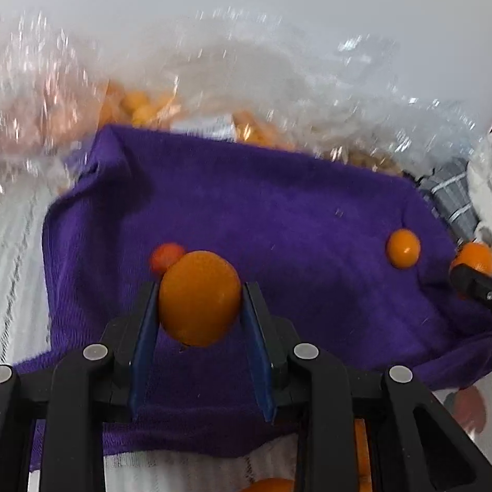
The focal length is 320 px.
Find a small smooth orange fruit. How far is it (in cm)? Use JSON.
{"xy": [198, 296], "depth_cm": 10.4}
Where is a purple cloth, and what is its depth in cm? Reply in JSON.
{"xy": [256, 208], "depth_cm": 26.0}
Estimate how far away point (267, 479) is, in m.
0.12
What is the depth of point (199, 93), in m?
0.27
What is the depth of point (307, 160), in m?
0.28
